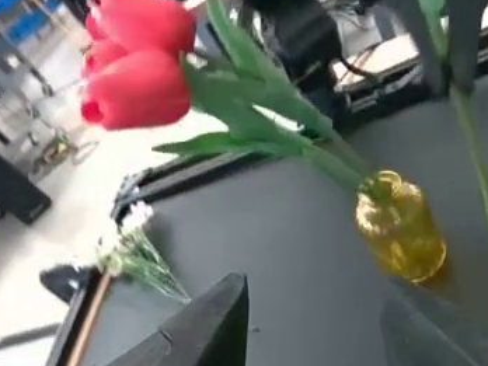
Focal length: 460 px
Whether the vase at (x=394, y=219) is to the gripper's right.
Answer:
Yep.
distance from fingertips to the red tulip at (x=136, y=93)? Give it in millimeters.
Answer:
Roughly 118 millimeters.
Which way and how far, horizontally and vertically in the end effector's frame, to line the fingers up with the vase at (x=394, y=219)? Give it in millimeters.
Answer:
Move 80 millimeters right and 67 millimeters down.
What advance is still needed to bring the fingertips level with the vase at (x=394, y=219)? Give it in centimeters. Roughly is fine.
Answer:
Estimated 24 centimeters.
